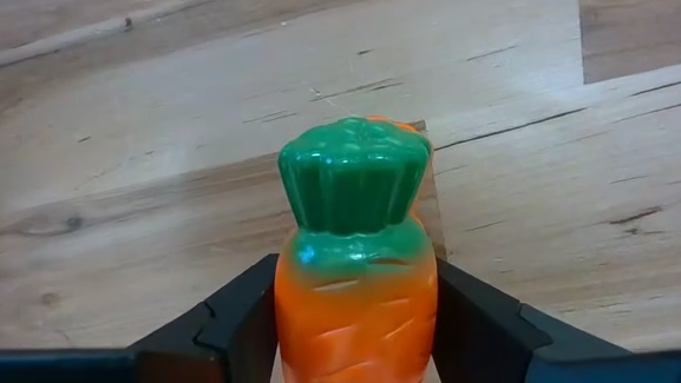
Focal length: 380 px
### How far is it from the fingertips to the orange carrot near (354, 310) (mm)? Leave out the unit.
31

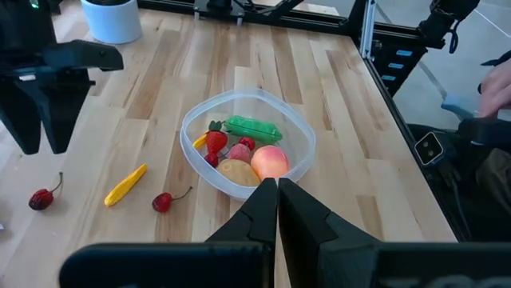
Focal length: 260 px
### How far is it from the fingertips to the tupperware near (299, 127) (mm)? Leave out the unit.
322

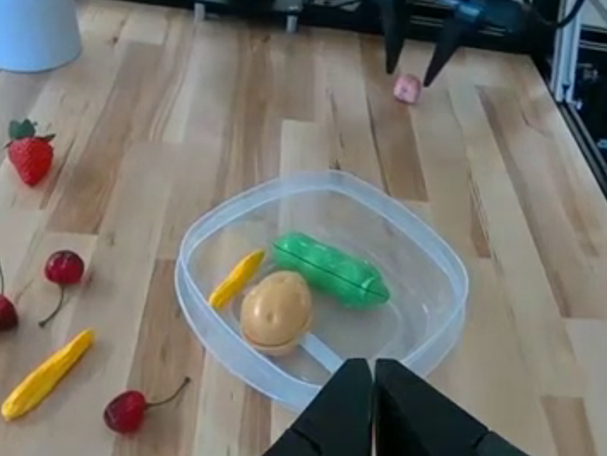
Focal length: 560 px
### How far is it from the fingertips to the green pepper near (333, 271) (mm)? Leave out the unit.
281

